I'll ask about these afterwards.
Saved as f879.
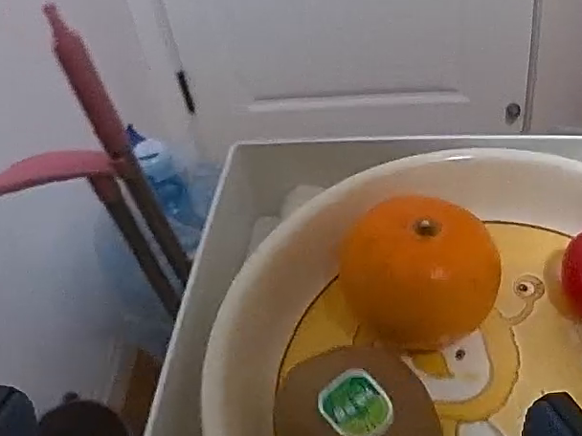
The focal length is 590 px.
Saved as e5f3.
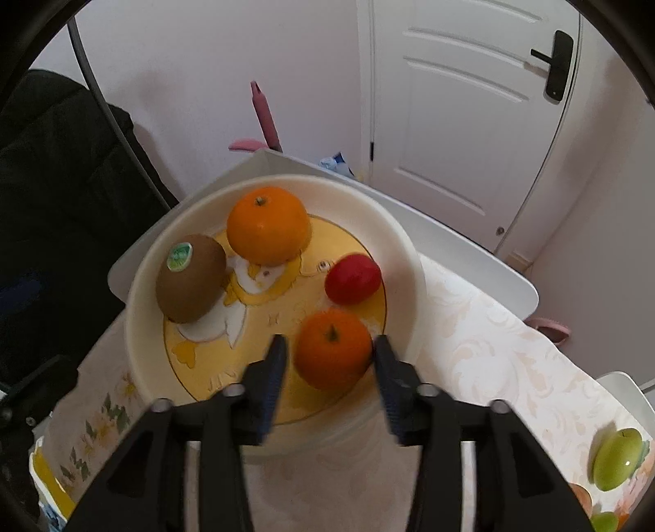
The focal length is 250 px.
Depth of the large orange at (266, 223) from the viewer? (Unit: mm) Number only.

149

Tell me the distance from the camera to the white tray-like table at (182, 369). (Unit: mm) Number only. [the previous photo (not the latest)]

187

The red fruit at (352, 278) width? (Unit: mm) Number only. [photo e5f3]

34

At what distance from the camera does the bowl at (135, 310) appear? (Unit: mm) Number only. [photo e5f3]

136

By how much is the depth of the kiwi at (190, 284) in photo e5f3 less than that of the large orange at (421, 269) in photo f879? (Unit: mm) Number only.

45

